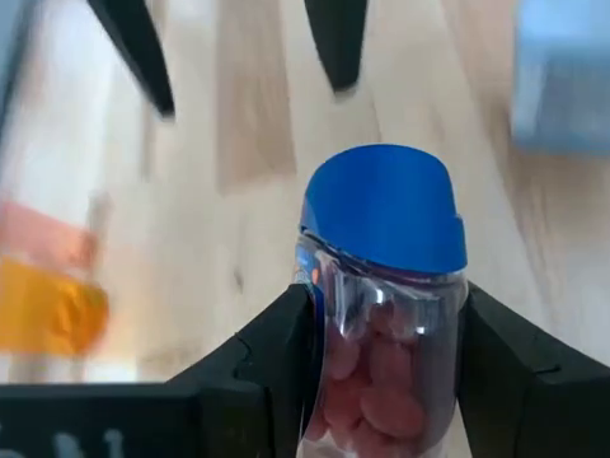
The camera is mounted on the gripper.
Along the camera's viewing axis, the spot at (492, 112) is 17.2 cm out.
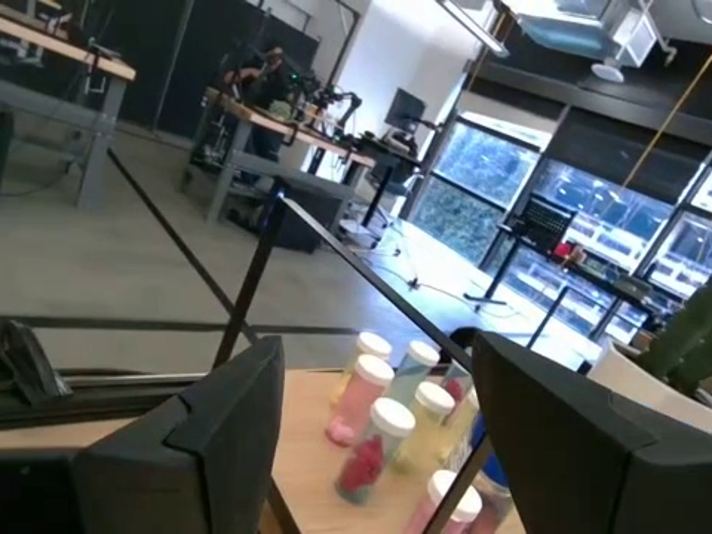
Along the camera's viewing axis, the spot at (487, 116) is 514.2 cm out.
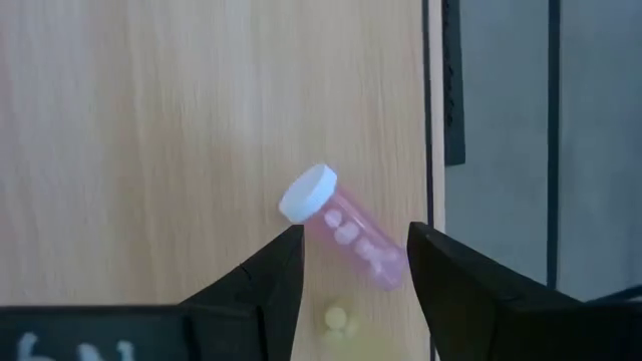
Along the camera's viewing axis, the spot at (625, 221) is 169.1 cm out.
